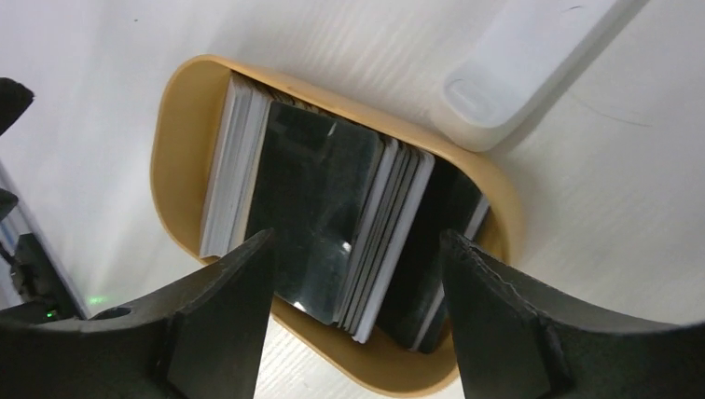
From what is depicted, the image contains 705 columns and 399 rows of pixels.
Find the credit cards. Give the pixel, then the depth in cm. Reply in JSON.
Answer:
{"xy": [314, 200], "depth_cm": 16.8}

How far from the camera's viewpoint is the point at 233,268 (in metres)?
0.105

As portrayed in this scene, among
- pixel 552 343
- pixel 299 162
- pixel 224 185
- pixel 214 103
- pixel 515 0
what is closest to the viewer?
pixel 552 343

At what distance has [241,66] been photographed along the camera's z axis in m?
0.178

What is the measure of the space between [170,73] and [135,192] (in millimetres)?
99

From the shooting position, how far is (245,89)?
0.177 metres

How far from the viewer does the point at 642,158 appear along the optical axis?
139 mm

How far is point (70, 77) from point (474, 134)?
35.6cm

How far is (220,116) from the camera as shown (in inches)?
8.98

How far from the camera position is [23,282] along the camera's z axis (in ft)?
1.357

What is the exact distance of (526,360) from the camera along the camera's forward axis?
7.2 centimetres

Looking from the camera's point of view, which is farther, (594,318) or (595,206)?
(595,206)

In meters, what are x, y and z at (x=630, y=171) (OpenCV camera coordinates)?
(0.100, -0.010, 0.141)

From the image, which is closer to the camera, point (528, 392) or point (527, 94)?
point (528, 392)

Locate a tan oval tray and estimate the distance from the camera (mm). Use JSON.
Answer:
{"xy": [183, 153], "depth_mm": 229}

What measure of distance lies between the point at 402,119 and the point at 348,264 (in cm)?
7.0

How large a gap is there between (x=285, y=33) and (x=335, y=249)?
124 millimetres

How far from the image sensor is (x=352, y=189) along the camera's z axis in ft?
0.519

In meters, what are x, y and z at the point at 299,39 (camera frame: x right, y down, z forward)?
(-0.028, -0.084, 0.211)
